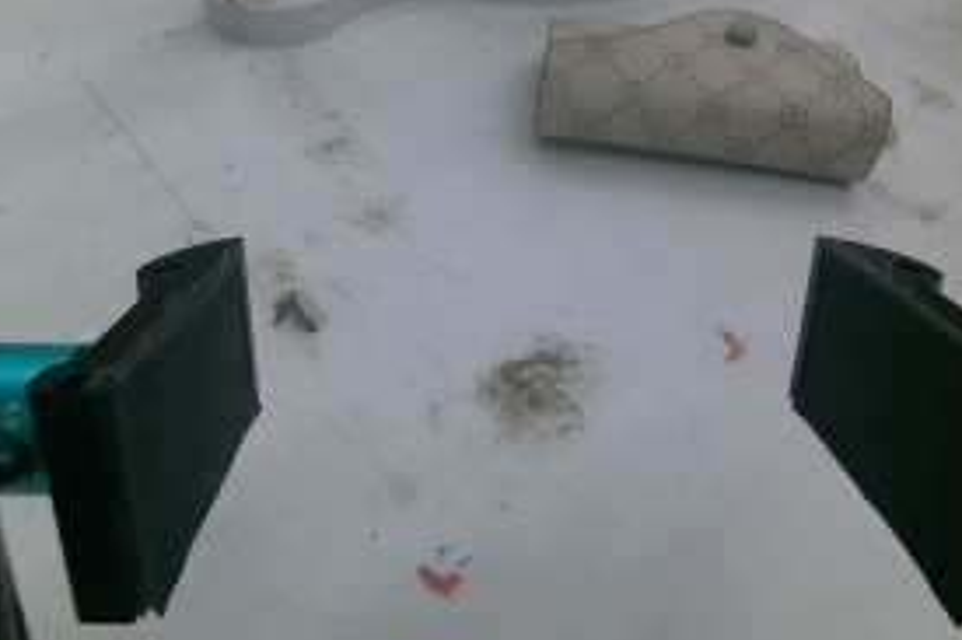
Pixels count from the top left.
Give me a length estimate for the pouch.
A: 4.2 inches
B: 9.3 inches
A: 4.2 inches
